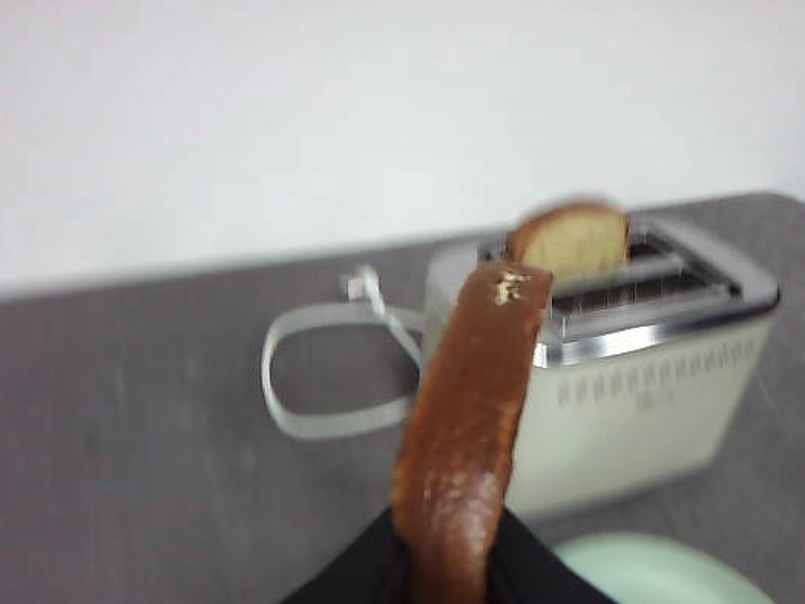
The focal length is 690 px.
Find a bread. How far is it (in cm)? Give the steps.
Location: (578, 241)
Edge pixels: (559, 207), (579, 277)
Size in pixels = √((579 − 559)² + (277 − 207)²) = 73 px
True size ≈ 5.6 cm
Depth = focal length × true size / size in pixels = 690 × 5.6 / 73 = 52.9 cm
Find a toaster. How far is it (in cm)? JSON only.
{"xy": [650, 345], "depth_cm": 44.5}
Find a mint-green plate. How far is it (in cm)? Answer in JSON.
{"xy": [676, 589], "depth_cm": 49.4}
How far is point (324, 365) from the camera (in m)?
0.690
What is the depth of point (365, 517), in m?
0.541
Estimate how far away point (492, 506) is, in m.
0.100
